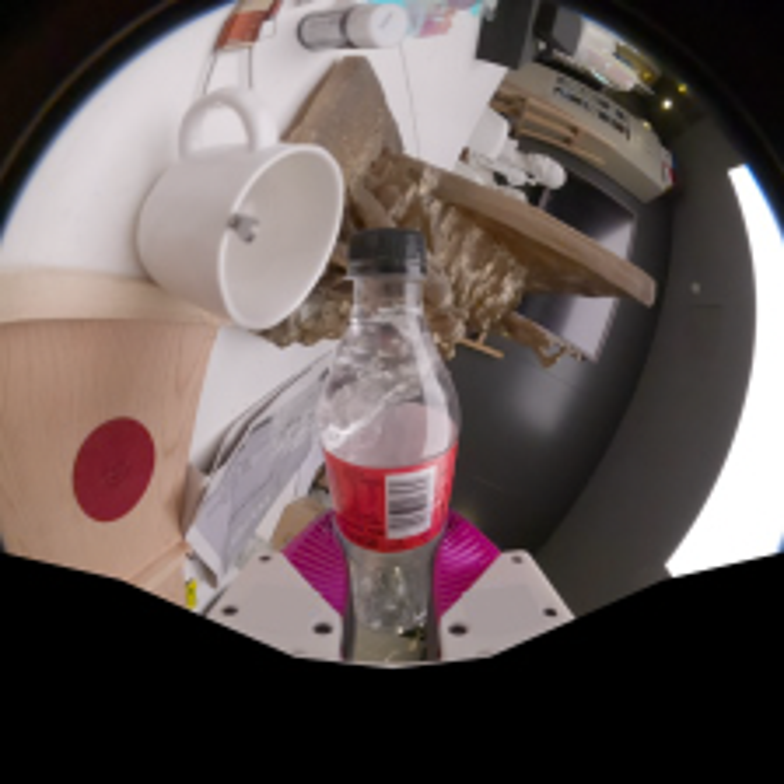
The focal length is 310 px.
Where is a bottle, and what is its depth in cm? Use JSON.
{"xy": [386, 414], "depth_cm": 8.6}
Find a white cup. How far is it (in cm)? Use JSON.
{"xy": [222, 204], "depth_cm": 7.5}
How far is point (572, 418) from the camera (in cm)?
218.9
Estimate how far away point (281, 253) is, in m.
0.155
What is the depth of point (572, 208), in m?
1.753
